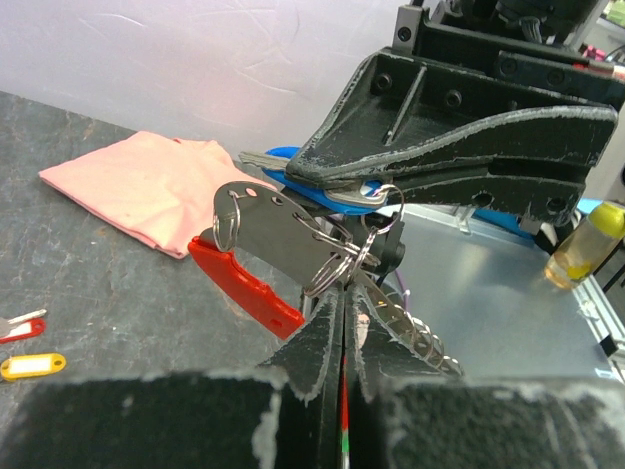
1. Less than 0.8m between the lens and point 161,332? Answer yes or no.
Yes.
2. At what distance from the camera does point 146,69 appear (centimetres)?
74.0cm.
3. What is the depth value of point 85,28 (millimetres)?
709mm.
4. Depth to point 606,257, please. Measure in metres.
0.728m.
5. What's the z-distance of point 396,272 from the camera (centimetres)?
66.4cm.
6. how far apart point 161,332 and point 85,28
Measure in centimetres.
52.1cm.
